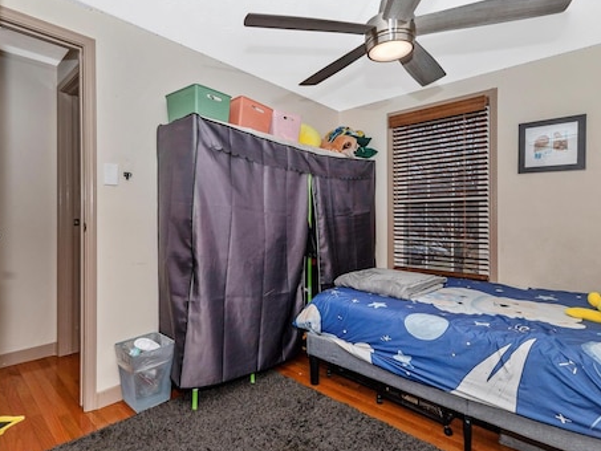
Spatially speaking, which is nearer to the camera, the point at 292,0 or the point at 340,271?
the point at 292,0

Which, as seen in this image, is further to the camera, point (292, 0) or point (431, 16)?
point (292, 0)

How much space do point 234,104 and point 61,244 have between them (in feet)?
6.16

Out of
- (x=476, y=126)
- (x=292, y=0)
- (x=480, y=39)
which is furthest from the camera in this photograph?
(x=476, y=126)

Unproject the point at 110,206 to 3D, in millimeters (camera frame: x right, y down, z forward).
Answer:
(-1193, -123, 2192)

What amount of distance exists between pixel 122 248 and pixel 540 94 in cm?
325

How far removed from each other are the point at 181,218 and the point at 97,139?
705mm

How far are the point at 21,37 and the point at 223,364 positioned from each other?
105 inches

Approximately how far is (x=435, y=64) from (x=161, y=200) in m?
1.87

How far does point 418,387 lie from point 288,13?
7.57ft

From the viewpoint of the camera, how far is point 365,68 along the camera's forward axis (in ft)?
9.62

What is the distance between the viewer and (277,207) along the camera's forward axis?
2520mm

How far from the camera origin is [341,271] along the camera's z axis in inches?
120

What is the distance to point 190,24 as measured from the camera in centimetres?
228

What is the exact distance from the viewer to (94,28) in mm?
2096

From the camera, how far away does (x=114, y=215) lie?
221 centimetres

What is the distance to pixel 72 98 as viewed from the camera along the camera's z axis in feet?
9.52

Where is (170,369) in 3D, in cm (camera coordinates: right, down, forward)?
(-80, 88, 219)

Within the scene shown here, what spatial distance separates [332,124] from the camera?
396 centimetres

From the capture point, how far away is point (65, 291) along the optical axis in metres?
2.90

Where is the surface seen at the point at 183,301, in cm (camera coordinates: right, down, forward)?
(-69, 45, 210)

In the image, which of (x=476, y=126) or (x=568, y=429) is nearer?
(x=568, y=429)

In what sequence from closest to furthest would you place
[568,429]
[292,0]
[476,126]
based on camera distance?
[568,429] → [292,0] → [476,126]
